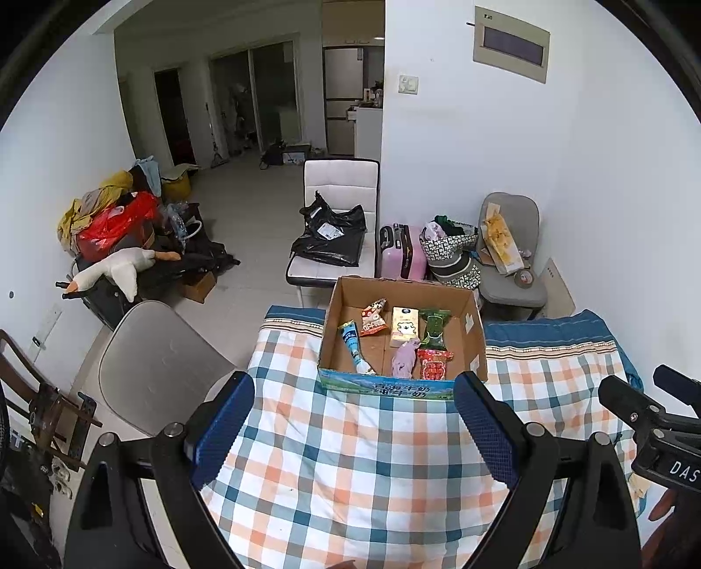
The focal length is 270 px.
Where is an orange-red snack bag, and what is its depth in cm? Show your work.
Location: (373, 317)
Edge pixels: (372, 303), (374, 333)
Size in pixels = √((374 − 372)² + (333 − 303)²) = 30 px
Actual size ≈ 7.7 cm
Depth = focal length × actual size / size in pixels = 270 × 7.7 / 30 = 69.3 cm
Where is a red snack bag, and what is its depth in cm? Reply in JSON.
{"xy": [434, 363], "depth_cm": 57.9}
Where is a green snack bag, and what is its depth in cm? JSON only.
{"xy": [435, 328], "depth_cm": 62.4}
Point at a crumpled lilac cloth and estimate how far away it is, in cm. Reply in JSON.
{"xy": [405, 359], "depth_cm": 58.5}
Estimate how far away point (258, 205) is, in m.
2.71
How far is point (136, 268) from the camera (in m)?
1.17
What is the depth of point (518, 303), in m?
1.19
